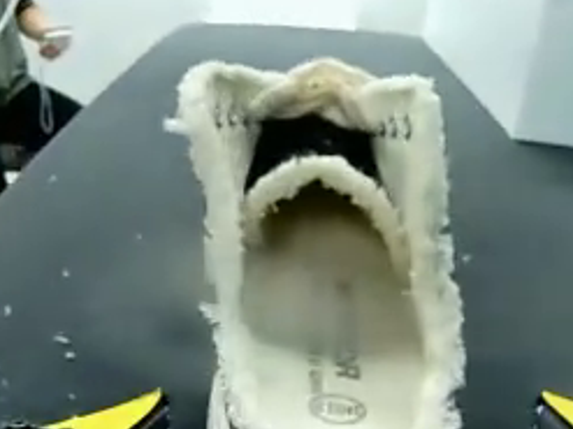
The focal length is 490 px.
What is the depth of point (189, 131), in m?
0.140
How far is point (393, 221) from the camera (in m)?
0.168
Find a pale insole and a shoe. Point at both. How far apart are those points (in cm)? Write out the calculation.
Pale insole: pixel (325, 307), depth ~ 17.2 cm
Shoe: pixel (321, 163), depth ~ 15.9 cm
Offset across the image ~ 4.9 cm
Depth offset = 17.2 - 15.9 = 1.3 cm
Distance = sqrt(offset across the image**2 + depth offset**2) = sqrt(4.9**2 + 1.3**2) = 5.1 cm
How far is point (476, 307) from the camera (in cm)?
22.4
